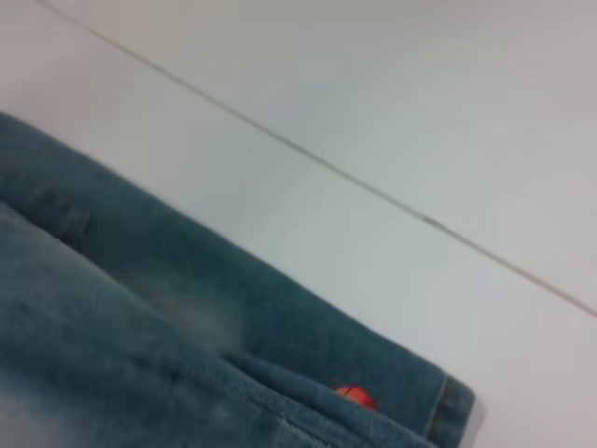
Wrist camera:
- How far apart are point (175, 189) and point (407, 89) in real space, point to point? No need to be exact. Answer in a sentence.
- It's about 8 in.
- At which pixel can you see any hem, and how far away, in inches? Write none for anything that's not in the picture.
- (452, 406), 12 in
- Compute the depth of point (560, 148) in camera coordinates. No need to be exact. Tell me briefly.
- Roughly 17 in from the viewpoint.
